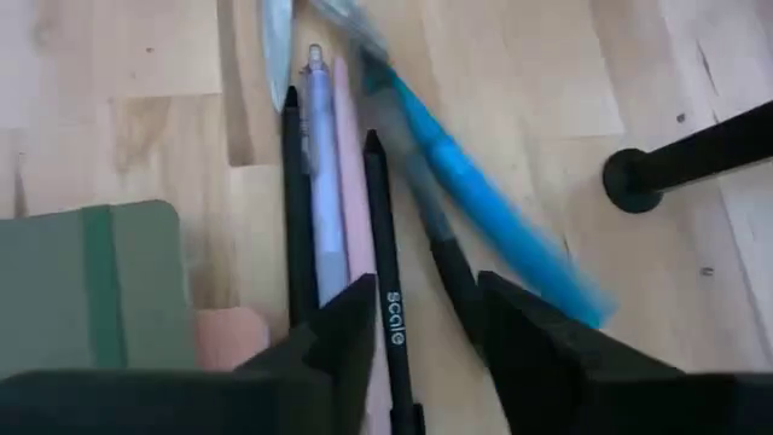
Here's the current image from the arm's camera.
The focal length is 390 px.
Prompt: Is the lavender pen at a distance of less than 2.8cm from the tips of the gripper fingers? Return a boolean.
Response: False

